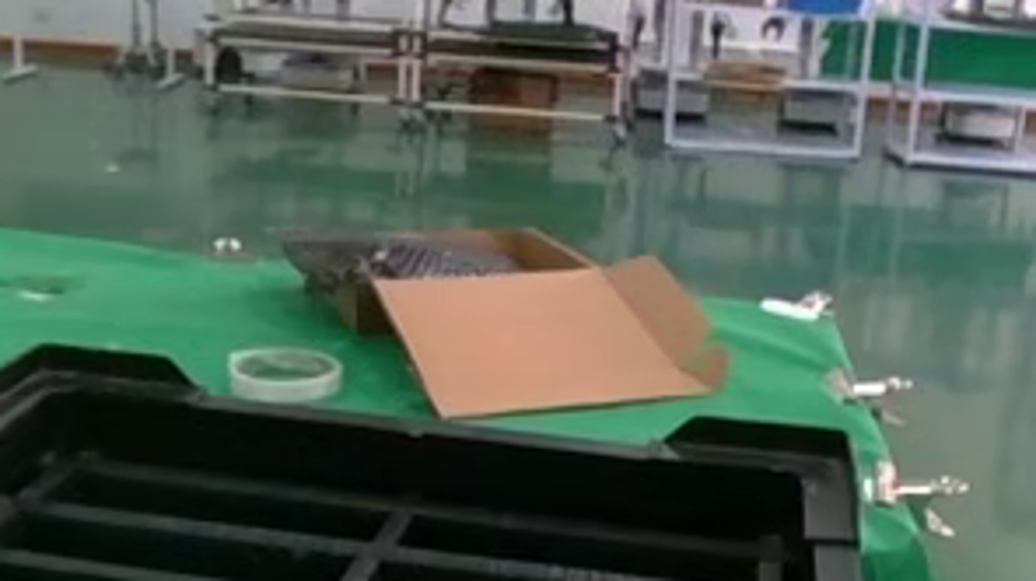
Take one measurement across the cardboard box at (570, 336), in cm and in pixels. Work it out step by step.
Actual size ≈ 24.6 cm
Edge pixels: (406, 351), (709, 325)
Size in the image = √((709 - 406)² + (351 - 325)²) = 304 px
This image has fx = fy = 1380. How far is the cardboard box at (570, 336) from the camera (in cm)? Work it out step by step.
Depth = focal length × actual size / size in the image = 1380 × 24.6 / 304 = 111.7 cm
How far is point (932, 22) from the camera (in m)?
5.591
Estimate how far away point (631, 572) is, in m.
0.504
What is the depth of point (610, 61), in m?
5.927
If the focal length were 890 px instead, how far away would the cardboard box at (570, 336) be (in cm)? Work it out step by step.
Depth = focal length × actual size / size in the image = 890 × 24.6 / 304 = 72.0 cm
